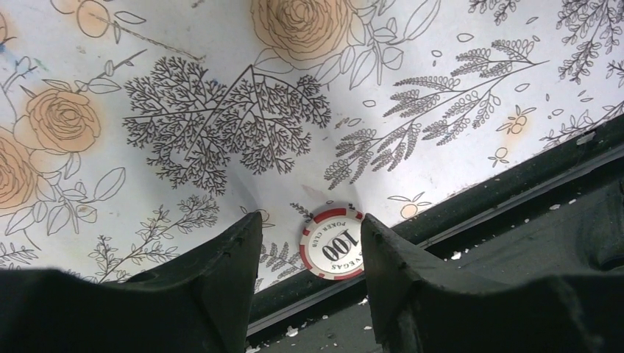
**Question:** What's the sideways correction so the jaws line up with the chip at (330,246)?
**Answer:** 1.1cm right.

